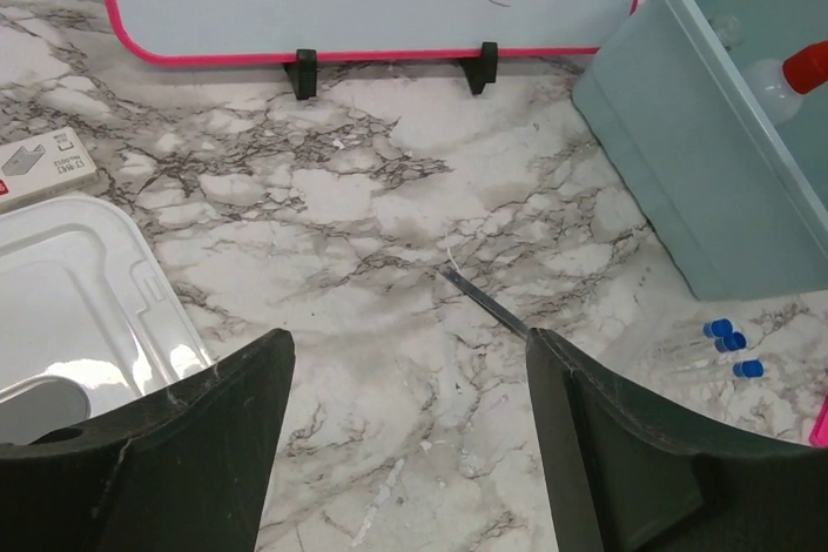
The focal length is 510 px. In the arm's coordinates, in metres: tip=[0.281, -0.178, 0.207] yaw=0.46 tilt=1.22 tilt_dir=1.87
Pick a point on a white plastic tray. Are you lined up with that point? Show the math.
White plastic tray: at (67, 337)
Spot straight below the gripper: (301, 396)
Gap right in the picture ≈ -0.127 m
Gap up in the picture ≈ 0.026 m
Picture right, in the arm's axes = (cos(yaw), sin(yaw)) = (cos(0.46), sin(0.46)) = (0.896, 0.444)
Picture up, in the arm's axes = (-sin(yaw), cos(yaw)) = (-0.444, 0.896)
Move = gap right · picture right + gap up · picture up = -0.127 · (0.896, 0.444) + 0.026 · (-0.444, 0.896) = (-0.125, -0.033) m
Goal = tip + move = (0.281, -0.178) + (-0.125, -0.033) = (0.156, -0.211) m
Distance to move = √((-0.125)² + (-0.033)²) = 0.129 m
Lined up (within 0.02 m)? 0.129 ≥ 0.02, so no
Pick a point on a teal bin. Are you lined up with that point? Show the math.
Teal bin: at (786, 208)
Spot straight below the gripper: (301, 396)
Gap right in the picture ≈ 0.304 m
Gap up in the picture ≈ 0.127 m
Picture right, in the arm's axes = (cos(yaw), sin(yaw)) = (cos(0.46), sin(0.46)) = (0.896, 0.444)
Picture up, in the arm's axes = (-sin(yaw), cos(yaw)) = (-0.444, 0.896)
Move = gap right · picture right + gap up · picture up = 0.304 · (0.896, 0.444) + 0.127 · (-0.444, 0.896) = (0.216, 0.249) m
Goal = tip + move = (0.281, -0.178) + (0.216, 0.249) = (0.497, 0.071) m
Distance to move = √(0.216² + 0.249²) = 0.330 m
Lined up (within 0.02 m)? 0.330 ≥ 0.02, so no
